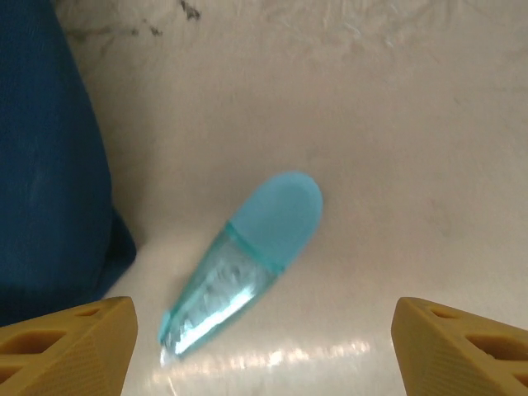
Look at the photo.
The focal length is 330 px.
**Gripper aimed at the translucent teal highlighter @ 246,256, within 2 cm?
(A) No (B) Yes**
(B)

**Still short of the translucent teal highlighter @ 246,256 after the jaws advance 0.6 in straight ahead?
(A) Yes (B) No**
(A)

